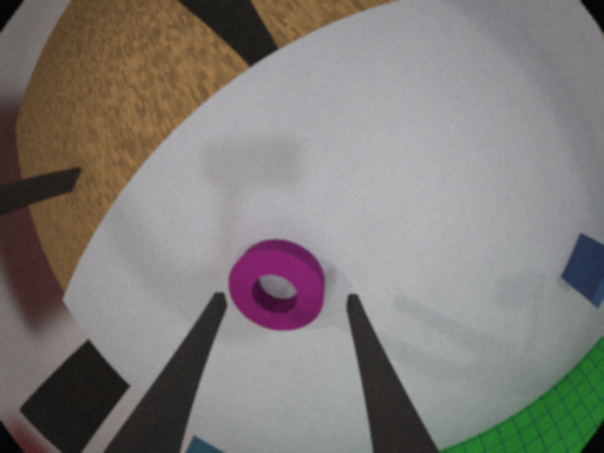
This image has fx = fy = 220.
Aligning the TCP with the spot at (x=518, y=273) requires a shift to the right.
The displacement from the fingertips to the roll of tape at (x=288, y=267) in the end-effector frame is 0.1cm to the right, 1.0cm up and 2.1cm forward.
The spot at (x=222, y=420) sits 37.8cm from the gripper's fingertips.
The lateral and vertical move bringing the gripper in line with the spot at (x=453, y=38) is 11.7cm to the right and 17.5cm up.
